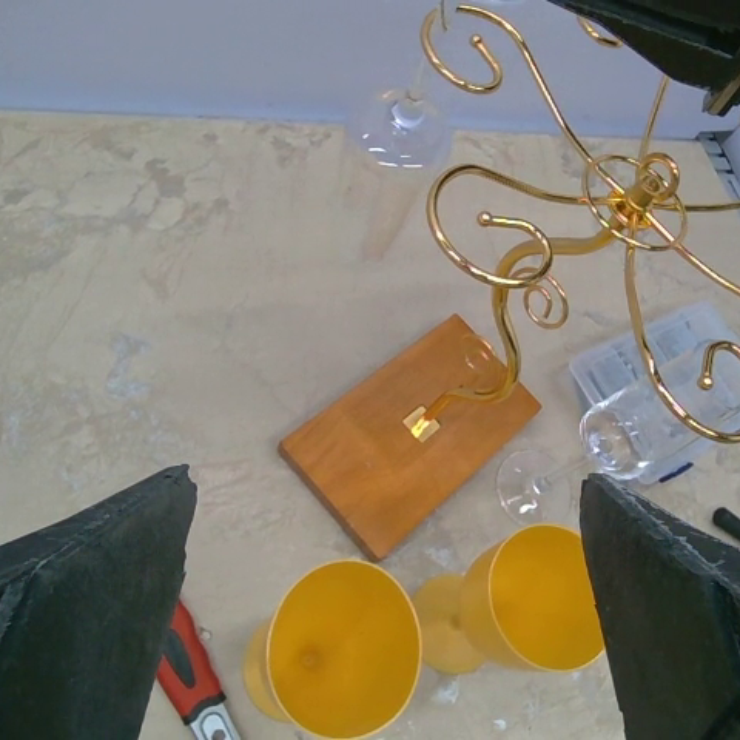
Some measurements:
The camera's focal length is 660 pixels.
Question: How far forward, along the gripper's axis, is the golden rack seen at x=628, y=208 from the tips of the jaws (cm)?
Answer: 18.5 centimetres

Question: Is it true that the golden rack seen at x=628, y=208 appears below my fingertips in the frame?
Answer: nope

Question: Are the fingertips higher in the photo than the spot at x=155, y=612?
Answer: yep

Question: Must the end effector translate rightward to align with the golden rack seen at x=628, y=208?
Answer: yep

